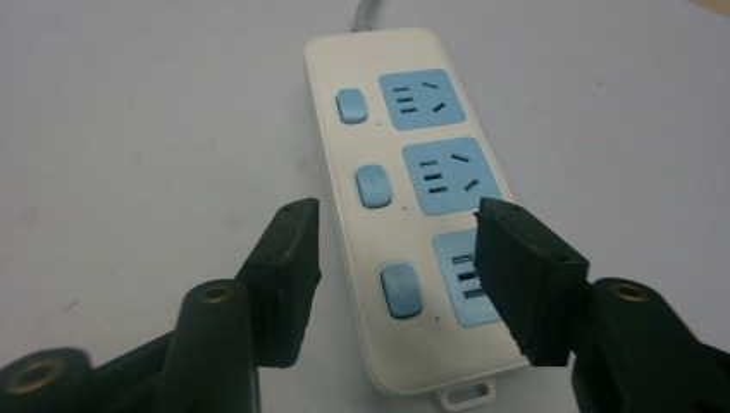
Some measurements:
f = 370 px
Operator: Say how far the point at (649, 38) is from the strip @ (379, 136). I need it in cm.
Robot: 22.4 centimetres
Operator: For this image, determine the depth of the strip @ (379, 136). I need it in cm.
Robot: 15.9 centimetres
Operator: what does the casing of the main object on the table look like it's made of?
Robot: hard plastic
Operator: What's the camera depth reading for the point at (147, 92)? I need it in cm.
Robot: 20.1 centimetres
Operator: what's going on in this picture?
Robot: a dark two-jaw gripper is over a white power strip with blue switches and outlets, lying on a pale surface.
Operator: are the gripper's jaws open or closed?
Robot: open
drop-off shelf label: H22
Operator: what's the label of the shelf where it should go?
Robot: it should go to shelf H22.
